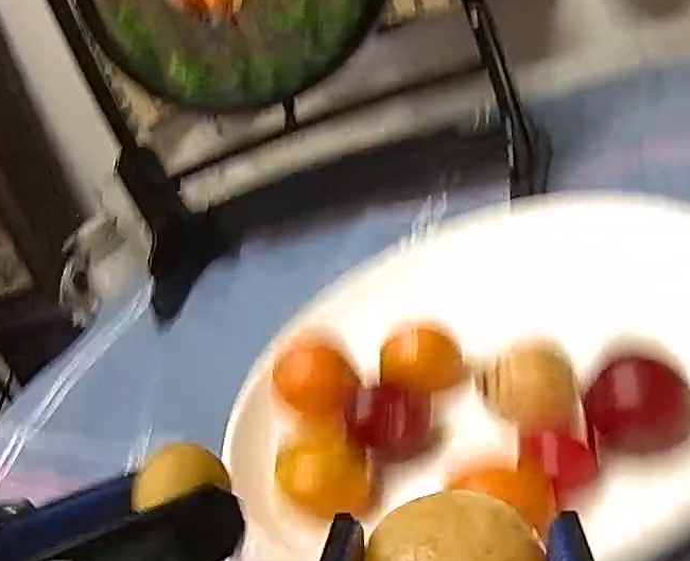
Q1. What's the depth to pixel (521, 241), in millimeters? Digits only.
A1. 356

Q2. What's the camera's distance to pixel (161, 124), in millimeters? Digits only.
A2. 1450

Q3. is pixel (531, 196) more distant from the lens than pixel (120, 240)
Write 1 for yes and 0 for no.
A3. 0

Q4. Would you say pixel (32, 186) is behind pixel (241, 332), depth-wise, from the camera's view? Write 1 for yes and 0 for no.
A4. 1

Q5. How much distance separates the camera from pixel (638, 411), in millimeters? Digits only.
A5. 198

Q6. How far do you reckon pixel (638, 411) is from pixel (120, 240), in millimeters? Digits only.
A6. 1066

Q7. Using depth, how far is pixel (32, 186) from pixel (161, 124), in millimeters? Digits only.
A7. 399

